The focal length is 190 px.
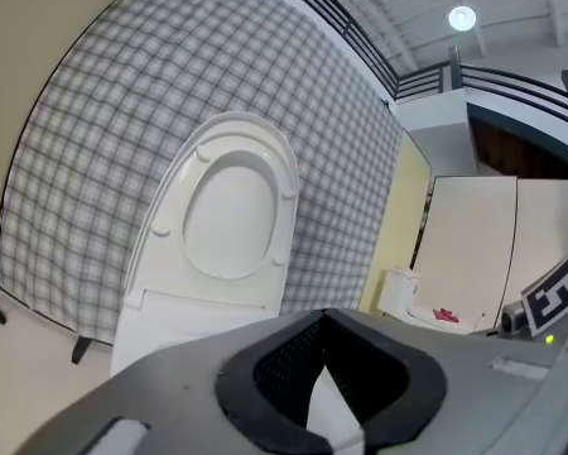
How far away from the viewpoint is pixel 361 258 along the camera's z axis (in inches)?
46.34

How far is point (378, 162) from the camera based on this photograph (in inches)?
44.08

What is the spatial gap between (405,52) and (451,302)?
4954 mm

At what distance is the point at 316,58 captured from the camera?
0.757 metres

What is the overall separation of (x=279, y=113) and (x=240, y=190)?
44.6cm

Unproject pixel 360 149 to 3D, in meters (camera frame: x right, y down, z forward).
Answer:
(0.450, -0.464, 1.014)

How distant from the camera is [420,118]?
185.5cm

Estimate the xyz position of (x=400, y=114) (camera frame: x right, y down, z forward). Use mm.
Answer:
(1663, -1636, 2142)

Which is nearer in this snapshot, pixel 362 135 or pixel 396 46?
pixel 362 135

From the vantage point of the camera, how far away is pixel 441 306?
1295 millimetres

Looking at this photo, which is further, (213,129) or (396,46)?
(396,46)

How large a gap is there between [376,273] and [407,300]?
0.289 meters

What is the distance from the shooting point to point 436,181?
1636 millimetres

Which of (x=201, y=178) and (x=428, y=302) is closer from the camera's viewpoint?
(x=201, y=178)

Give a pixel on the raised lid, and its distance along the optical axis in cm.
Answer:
[230, 218], 50.4 cm

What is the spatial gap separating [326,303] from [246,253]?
0.762 metres

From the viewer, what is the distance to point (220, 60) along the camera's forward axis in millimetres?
588

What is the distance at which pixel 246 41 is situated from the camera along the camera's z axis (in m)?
0.605
